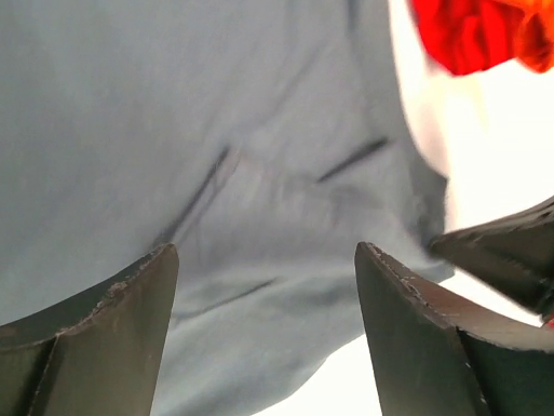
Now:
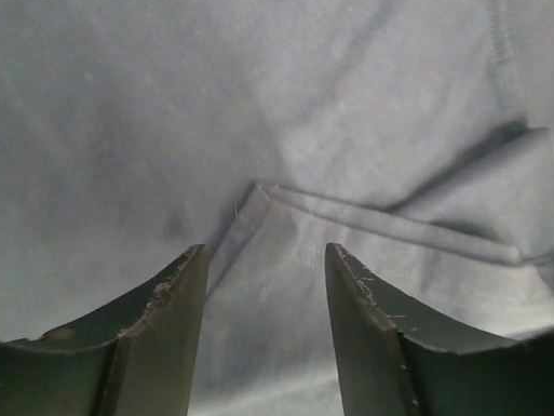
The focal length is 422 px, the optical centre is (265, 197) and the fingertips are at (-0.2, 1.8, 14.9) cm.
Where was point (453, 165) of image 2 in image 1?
[346, 161]
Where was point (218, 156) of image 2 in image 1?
[207, 137]
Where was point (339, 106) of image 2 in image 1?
[282, 119]
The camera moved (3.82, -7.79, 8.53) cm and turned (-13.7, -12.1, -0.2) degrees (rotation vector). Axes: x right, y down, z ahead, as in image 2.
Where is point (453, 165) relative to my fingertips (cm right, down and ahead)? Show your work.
In image 1: (346, 161)
Lens distortion: small
Without the rotation = (346, 161) rotated by (13.7, 12.1, 0.2) degrees = (452, 49)
Parallax in y = 49 - 165 = -116 px
Pixels from centre = 49 - 197 = -148 px
Depth = (focal length · move down - pixels from centre · move ahead) / parallax = (422 · (-7.79) - (-148) · 8.53) / (-116) = (-3287.38 - (-1262.44)) / (-116) = -2024.94 / (-116) = 17.5 cm
Right of the camera = (x - centre x) · depth / focal length = (453 - 265) · 17.5 / 422 = 7.8 cm
Down from the camera = (y - centre y) · depth / focal length = (165 - 197) · 17.5 / 422 = -1.3 cm
Offset = (right, down, depth) - fingertips = (7.8, -1.3, 17.5) - (-0.2, 1.8, 14.9) = (8.0, -3.1, 2.6) cm
If I closed now, would that point be between the fingertips? no
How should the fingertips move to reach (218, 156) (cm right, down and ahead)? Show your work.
In image 1: (207, 137)
Lens distortion: small
Without the rotation = (207, 137) rotated by (13.7, 12.1, 0.2) degrees = (297, 29)
Parallax in y = 29 - 156 = -127 px
Pixels from centre = 29 - 197 = -168 px
Depth = (focal length · move down - pixels from centre · move ahead) / parallax = (422 · (-7.79) - (-168) · 8.53) / (-127) = (-3287.38 - (-1433.04)) / (-127) = -1854.34 / (-127) = 14.6 cm
Right of the camera = (x - centre x) · depth / focal length = (218 - 265) · 14.6 / 422 = -1.6 cm
Down from the camera = (y - centre y) · depth / focal length = (156 - 197) · 14.6 / 422 = -1.4 cm
Offset = (right, down, depth) - fingertips = (-1.6, -1.4, 14.6) - (-0.2, 1.8, 14.9) = (-1.4, -3.2, -0.3) cm
If I closed now, would that point be between the fingertips? no
